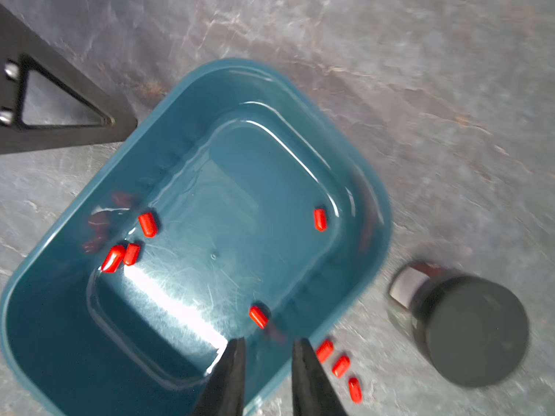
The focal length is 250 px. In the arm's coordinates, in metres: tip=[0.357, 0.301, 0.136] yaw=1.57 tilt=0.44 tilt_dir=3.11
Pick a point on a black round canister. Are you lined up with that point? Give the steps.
Black round canister: pixel (473, 329)
Going straight down, the gripper lands at: (265, 273)
Error right in the image: about 0.135 m
Error up in the image: about -0.020 m
Image right, in the arm's axes = (cos(yaw), sin(yaw)) = (cos(1.57), sin(1.57)) = (0.001, 1.000)
Image up, in the arm's axes = (-sin(yaw), cos(yaw)) = (-1.000, 0.001)
Move = error right * image right + error up * image up = 0.135 * (0.001, 1.000) + (-0.020) * (-1.000, 0.001) = (0.020, 0.135) m
New position = tip + move = (0.357, 0.301) + (0.020, 0.135) = (0.377, 0.436) m
Length of the move = sqrt(0.020^2 + 0.135^2) = 0.136 m
Lined up (within 0.02 m)? 0.136 >= 0.02, so no
